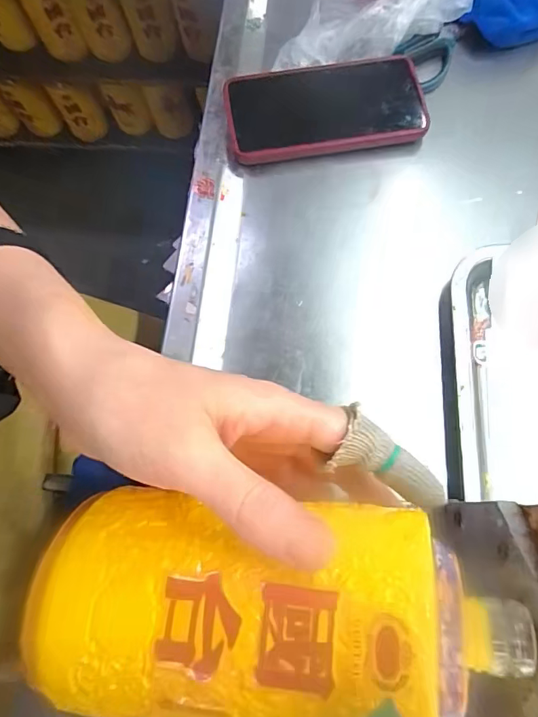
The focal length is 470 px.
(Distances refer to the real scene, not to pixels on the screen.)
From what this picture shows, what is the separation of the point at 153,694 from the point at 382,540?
3.79 inches

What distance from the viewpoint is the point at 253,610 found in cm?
17.0

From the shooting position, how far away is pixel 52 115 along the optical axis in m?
1.11

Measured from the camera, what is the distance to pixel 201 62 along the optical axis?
935 mm

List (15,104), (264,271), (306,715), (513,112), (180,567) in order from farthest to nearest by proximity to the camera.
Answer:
(15,104)
(513,112)
(264,271)
(180,567)
(306,715)

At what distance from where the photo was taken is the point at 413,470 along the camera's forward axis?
20.7 cm

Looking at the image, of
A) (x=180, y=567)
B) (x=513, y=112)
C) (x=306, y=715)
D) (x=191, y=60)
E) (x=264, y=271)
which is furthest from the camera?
(x=191, y=60)

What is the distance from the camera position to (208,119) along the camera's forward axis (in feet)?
1.33

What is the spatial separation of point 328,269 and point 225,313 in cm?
8.5

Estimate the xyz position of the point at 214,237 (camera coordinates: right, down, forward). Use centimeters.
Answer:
(-4.1, -9.5, 36.8)

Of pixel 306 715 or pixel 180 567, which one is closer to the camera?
pixel 306 715

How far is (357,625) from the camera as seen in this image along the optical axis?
0.16m

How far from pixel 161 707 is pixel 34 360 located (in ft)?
0.44

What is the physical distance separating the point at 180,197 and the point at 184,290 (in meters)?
1.02

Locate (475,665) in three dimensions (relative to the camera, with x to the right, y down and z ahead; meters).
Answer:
(0.080, 0.117, 0.183)

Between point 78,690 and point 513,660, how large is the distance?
16.2cm

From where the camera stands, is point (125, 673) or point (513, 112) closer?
point (125, 673)

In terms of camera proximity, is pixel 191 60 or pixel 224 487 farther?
pixel 191 60

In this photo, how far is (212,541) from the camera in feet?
0.62

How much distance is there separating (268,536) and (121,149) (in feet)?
4.05

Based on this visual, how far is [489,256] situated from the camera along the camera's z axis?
33.7 cm

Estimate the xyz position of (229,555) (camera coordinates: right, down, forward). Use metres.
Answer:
(-0.014, 0.073, 0.182)

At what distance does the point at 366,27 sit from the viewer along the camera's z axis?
0.40m
